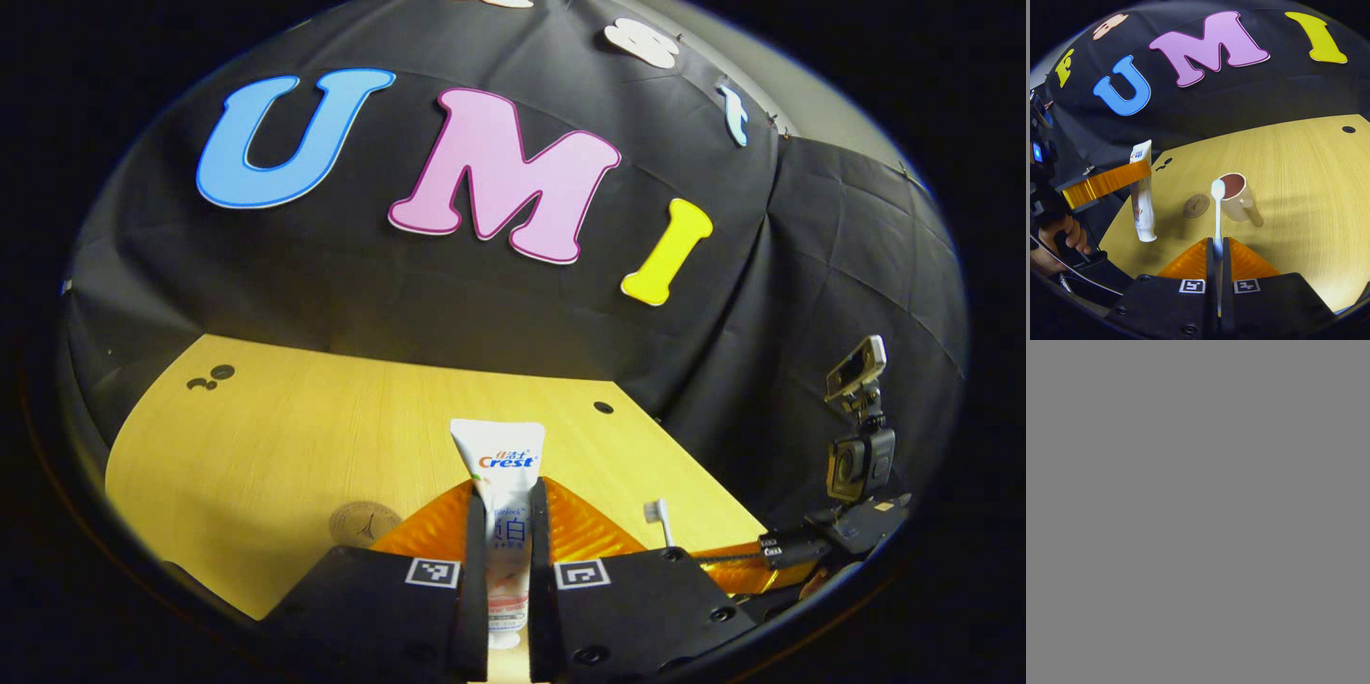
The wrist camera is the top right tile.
[request] Would point (x=1244, y=91) be more than 100 centimetres from the camera in this shot? Reply YES or NO.
[reply] NO
[request] In three-dimensional space, how far apart are the bare wooden desktop seen at (x=1338, y=188) and point (x=1261, y=203)?
[reply] 19.5 centimetres
[request] Compute the depth difference, point (x=1315, y=141) minus point (x=1242, y=256).
[reply] 28.6 centimetres
[request] Camera-to-bare wooden desktop seen at (x=1338, y=188) range?
[reply] 23.3 centimetres
[request] what's the real distance point (x=1315, y=141) to point (x=1116, y=103)
[reply] 86.8 centimetres
[request] Can you tell me whether point (x=1299, y=159) or point (x=1234, y=269) is closer to the camera?
[reply] point (x=1234, y=269)
[request] Next, the distance between point (x=1299, y=159) and point (x=1234, y=269).
[reply] 40.5 centimetres
[request] Would you say point (x=1116, y=103) is behind point (x=1261, y=203), depth-wise, from the camera's view? Reply YES or NO.
[reply] YES
